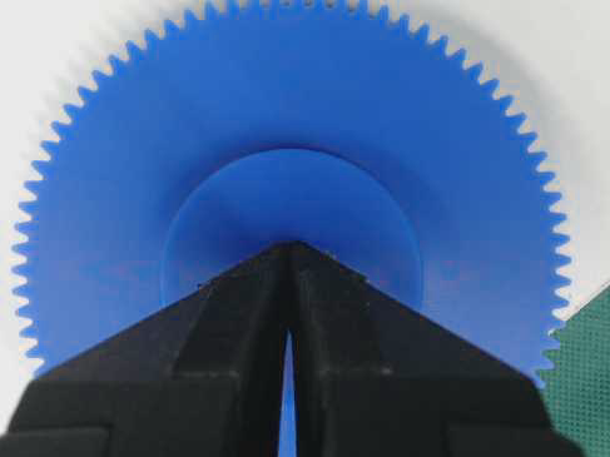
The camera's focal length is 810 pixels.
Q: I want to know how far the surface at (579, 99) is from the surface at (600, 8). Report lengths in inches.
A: roughly 0.7in
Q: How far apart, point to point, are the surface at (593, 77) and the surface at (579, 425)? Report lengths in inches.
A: It comes to 3.1in.
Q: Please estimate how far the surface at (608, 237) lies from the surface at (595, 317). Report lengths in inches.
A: About 0.7in.
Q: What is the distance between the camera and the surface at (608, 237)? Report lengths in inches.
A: Roughly 7.0in.
